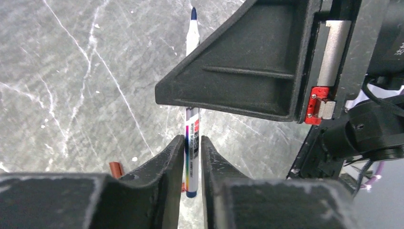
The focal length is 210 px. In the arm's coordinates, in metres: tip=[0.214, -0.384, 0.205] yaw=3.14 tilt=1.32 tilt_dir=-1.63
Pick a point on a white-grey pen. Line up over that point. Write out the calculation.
White-grey pen: pixel (193, 143)
Going straight down, the gripper lands at: (192, 140)
Offset right in the picture ≈ -0.001 m
Offset up in the picture ≈ -0.006 m
Picture right, in the arm's axes = (cos(yaw), sin(yaw)) = (cos(3.14), sin(3.14)) = (-1.000, 0.002)
Picture up, in the arm's axes = (-sin(yaw), cos(yaw)) = (-0.002, -1.000)
Move = offset right · picture right + offset up · picture up = -0.001 · (-1.000, 0.002) + (-0.006) · (-0.002, -1.000) = (0.001, 0.006) m
Goal = tip + move = (0.214, -0.384) + (0.001, 0.006) = (0.215, -0.378) m
Distance to move = √(0.001² + 0.006²) = 0.006 m
Lined up before the move (within 0.02 m)? 0.006 < 0.02, so yes
